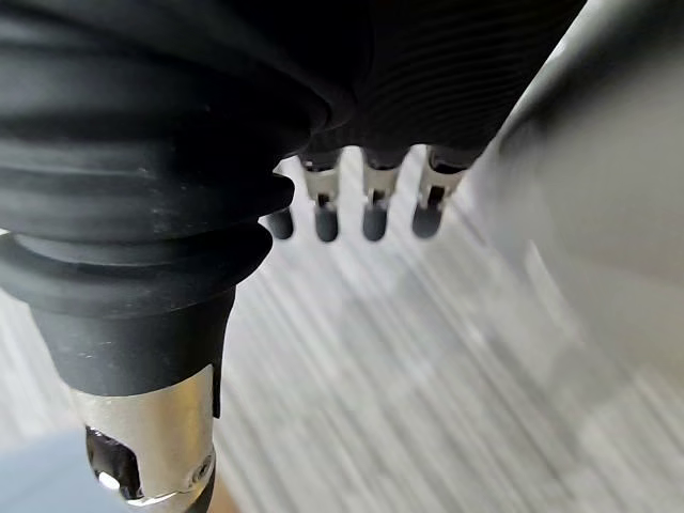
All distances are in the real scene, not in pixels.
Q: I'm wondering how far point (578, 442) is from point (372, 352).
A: ~14.4 inches
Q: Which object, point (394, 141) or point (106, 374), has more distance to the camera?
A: Point (394, 141)
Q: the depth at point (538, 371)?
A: ~21.4 inches
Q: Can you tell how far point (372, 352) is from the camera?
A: ~25.4 inches
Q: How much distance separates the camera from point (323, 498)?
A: ~28.9 inches
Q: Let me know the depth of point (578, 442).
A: ~20.9 inches
